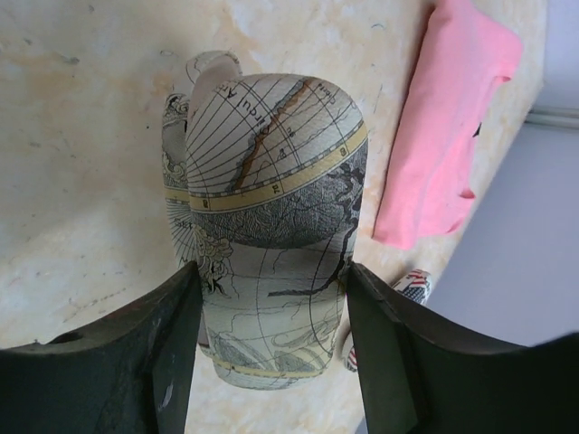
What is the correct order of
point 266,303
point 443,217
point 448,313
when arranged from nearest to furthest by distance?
point 266,303 < point 443,217 < point 448,313

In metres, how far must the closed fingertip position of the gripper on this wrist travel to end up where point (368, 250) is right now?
0.241

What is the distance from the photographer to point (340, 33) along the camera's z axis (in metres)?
0.245

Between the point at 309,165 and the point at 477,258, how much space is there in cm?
61.3

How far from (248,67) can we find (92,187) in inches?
4.21

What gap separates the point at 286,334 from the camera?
0.436 ft

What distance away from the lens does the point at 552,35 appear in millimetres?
549

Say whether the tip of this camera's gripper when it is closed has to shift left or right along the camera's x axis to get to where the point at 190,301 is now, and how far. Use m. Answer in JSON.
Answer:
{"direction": "left", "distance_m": 0.027}

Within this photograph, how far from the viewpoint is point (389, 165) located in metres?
0.345

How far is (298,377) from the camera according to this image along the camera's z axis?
142mm

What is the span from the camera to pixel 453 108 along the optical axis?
1.077ft

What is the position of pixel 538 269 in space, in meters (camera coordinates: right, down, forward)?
(0.404, 0.081, 0.568)

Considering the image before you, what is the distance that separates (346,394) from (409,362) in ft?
1.432

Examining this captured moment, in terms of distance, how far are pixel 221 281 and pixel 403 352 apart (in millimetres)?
71

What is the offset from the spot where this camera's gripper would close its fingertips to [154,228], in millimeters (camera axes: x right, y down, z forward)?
(-71, -16, 47)

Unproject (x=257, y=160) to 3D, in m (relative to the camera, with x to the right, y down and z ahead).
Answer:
(-0.010, -0.018, 0.108)

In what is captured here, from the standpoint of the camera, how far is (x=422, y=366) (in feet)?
0.216

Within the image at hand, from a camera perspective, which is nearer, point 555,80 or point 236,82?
point 236,82

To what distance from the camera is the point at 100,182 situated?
0.553ft

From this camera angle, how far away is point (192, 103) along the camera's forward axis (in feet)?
0.375

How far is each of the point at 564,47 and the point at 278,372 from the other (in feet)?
2.269

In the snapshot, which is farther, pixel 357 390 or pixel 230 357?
pixel 357 390

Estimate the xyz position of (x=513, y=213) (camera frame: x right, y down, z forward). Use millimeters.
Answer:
(400, -11, 627)

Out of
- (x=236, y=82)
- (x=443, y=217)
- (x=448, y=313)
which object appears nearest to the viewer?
(x=236, y=82)

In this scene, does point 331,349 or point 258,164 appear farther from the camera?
point 331,349

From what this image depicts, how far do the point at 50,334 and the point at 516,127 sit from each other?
0.696 metres

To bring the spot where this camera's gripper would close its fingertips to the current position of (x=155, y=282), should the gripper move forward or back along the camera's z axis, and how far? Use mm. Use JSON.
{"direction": "forward", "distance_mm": 58}
